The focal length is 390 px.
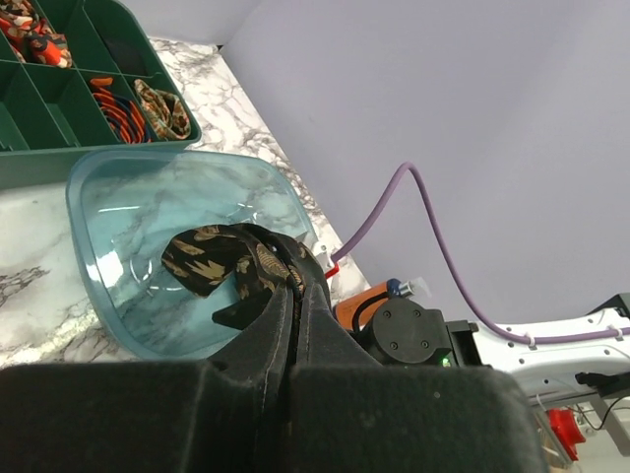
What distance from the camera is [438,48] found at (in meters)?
0.724

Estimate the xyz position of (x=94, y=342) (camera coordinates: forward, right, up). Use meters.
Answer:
(0.398, -0.233, -0.105)

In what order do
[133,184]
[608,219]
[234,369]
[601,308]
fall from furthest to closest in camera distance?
[608,219] > [133,184] > [601,308] > [234,369]

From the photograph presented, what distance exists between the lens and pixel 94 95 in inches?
18.54

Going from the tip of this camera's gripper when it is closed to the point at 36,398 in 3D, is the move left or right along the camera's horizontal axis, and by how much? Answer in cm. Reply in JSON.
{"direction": "left", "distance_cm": 1.7}

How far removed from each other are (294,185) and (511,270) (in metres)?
0.501

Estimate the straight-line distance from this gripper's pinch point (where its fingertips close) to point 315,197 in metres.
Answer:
0.788

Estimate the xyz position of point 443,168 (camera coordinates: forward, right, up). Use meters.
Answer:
(0.800, 0.261, 0.152)

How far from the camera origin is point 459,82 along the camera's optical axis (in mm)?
732

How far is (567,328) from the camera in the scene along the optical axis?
417 mm

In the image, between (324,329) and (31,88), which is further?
(31,88)

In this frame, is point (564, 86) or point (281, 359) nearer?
point (281, 359)

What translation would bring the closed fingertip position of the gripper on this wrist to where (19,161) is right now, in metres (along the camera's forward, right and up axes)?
(0.208, -0.273, 0.094)

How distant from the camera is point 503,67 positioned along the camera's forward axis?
69.8 cm

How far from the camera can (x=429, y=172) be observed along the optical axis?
0.813 meters

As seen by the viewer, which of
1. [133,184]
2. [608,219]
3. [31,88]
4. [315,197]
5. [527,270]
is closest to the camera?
[31,88]

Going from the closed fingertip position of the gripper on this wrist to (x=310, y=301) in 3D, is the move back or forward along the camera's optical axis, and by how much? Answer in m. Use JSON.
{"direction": "back", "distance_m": 0.031}

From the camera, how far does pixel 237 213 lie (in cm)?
65.7

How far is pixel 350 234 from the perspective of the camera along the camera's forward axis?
0.923 meters

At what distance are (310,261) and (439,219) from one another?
73.3 cm

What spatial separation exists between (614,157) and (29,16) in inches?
35.59

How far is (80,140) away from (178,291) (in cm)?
22.9

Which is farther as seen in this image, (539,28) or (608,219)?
(608,219)

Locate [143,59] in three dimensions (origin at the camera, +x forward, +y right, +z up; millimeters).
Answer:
(544, -249, 258)

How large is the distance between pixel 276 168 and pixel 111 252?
1.346 ft

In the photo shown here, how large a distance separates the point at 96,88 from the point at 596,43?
0.772 metres

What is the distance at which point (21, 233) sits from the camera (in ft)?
1.290
